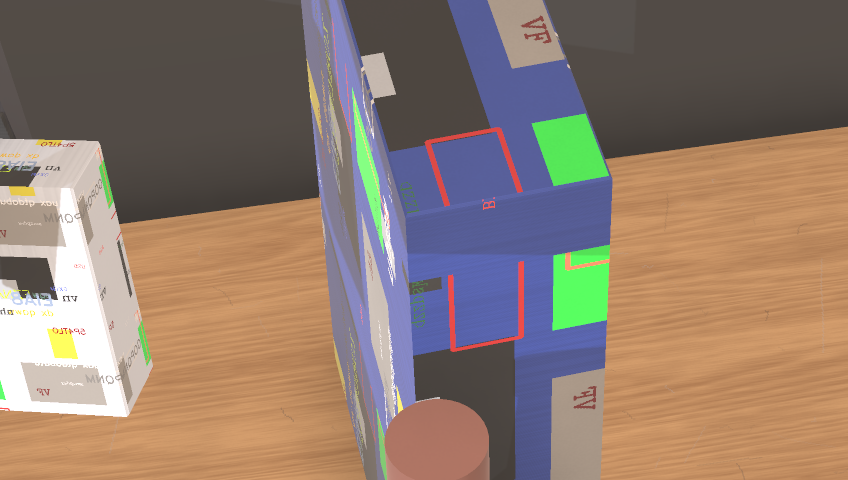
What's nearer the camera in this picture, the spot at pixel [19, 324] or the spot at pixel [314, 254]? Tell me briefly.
The spot at pixel [19, 324], it seems.
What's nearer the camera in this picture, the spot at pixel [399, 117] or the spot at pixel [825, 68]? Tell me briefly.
The spot at pixel [399, 117], it seems.
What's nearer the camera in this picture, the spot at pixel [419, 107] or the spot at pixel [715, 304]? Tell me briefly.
The spot at pixel [419, 107], it seems.
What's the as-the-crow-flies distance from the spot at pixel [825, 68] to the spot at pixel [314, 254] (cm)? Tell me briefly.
It's about 24.5 centimetres.
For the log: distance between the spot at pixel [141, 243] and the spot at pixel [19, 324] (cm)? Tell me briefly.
About 30.0 centimetres.
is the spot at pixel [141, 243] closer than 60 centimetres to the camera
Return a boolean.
False
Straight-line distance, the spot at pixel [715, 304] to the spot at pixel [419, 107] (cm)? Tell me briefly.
Straight line: 35.7 centimetres.
